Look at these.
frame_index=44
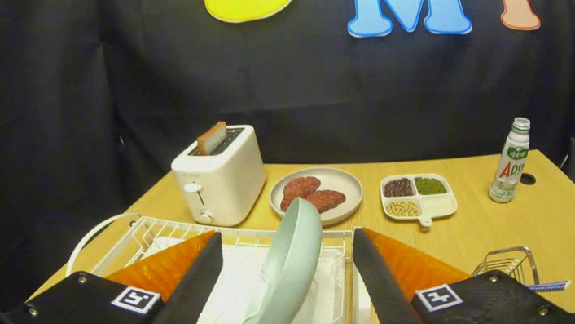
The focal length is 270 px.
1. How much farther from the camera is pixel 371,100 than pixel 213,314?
~0.349 meters
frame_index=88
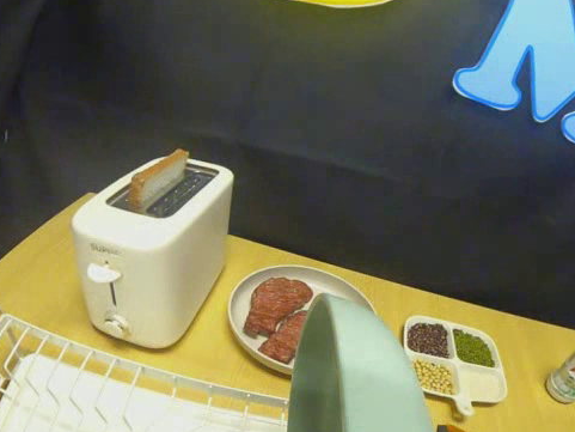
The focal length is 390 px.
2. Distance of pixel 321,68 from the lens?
~0.583 meters
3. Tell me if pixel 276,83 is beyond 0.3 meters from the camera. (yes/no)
Yes
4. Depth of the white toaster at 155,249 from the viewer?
~0.365 meters
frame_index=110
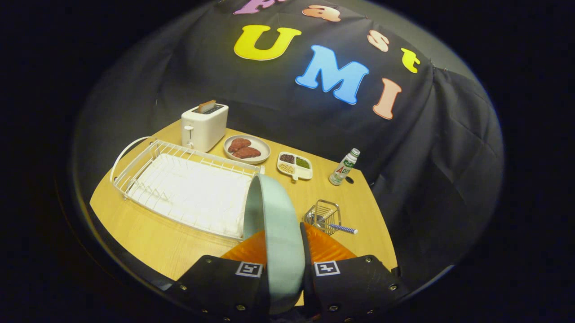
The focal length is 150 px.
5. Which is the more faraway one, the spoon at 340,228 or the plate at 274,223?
The spoon
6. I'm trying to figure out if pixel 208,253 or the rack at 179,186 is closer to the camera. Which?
Pixel 208,253
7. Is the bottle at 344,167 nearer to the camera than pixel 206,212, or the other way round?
Pixel 206,212
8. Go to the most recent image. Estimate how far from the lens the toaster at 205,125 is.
~0.421 meters
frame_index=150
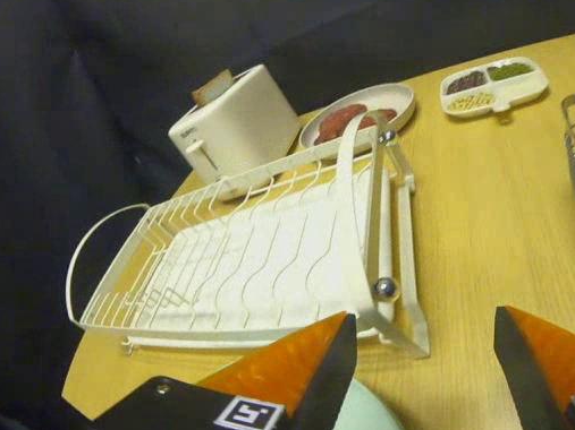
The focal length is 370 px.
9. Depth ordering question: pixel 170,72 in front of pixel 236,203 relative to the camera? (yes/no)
No
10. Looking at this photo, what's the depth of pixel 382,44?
~0.667 meters
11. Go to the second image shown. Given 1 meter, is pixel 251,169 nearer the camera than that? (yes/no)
Yes
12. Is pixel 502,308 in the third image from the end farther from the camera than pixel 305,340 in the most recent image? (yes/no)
Yes
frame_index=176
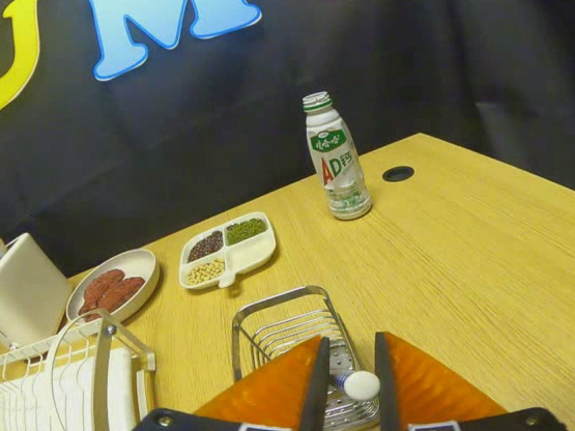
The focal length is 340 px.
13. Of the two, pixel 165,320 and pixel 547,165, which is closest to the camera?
Pixel 165,320
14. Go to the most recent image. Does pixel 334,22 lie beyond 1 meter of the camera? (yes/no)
No
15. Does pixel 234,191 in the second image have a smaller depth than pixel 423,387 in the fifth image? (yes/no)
No
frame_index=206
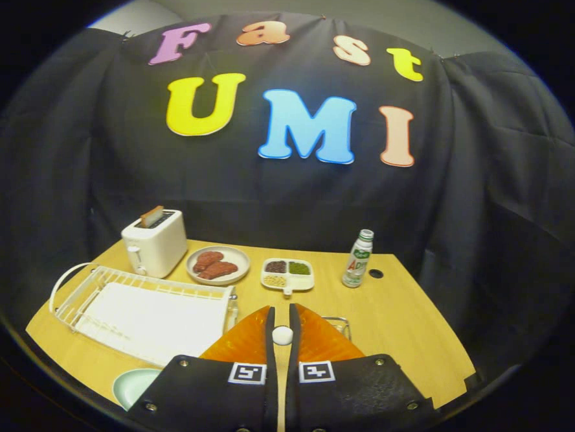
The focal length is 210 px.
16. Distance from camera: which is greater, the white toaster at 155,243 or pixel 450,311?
Pixel 450,311
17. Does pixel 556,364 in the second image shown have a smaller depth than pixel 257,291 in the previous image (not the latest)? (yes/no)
No
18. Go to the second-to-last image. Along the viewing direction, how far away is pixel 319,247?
~0.459 meters
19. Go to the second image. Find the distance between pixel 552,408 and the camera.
~0.408 meters
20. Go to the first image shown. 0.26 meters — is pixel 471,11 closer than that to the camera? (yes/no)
No
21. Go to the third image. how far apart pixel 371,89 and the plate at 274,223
~0.916 meters
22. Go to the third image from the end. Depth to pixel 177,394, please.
~0.087 meters
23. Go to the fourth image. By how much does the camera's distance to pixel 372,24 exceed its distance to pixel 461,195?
~0.304 meters
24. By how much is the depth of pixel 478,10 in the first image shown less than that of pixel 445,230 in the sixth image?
0.293 meters
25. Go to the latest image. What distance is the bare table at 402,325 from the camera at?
~0.406 meters
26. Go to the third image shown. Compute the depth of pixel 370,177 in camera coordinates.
~1.016 meters
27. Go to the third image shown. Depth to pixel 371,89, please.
~0.644 meters
